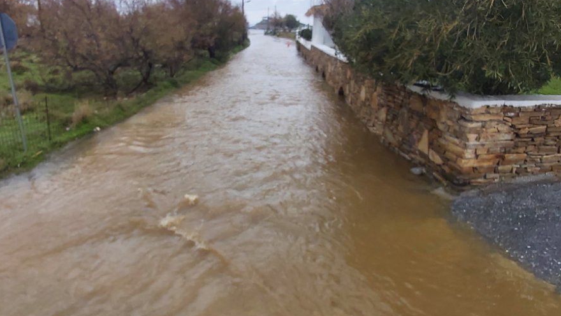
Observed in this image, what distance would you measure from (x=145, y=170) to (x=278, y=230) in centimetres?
352

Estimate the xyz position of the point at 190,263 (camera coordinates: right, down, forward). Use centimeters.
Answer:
(-101, 119, 509)

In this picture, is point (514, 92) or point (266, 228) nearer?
point (266, 228)

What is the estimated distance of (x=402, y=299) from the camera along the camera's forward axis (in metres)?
4.37

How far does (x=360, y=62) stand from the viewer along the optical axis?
8.93 metres

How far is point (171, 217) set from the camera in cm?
631

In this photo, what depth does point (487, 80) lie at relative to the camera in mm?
6731

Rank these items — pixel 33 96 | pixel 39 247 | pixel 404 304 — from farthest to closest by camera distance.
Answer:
pixel 33 96 > pixel 39 247 > pixel 404 304

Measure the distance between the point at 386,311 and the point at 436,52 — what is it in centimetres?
397

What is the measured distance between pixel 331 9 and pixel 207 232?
15.3m

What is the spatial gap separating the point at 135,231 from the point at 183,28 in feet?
53.5

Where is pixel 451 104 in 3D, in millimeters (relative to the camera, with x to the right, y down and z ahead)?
(2488, -767, 6828)

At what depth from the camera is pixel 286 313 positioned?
13.8ft

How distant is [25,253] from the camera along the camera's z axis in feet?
17.4

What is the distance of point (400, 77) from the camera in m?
8.20

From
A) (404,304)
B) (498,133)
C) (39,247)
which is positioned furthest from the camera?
(498,133)

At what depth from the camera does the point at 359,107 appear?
41.8 feet

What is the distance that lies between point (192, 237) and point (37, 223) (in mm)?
2209

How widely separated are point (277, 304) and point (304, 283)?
465mm

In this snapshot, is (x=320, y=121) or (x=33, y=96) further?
(x=33, y=96)

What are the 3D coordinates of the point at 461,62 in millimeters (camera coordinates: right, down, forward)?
(2442, -1268, 6362)

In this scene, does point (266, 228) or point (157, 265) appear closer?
point (157, 265)

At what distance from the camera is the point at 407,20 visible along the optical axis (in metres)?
7.14
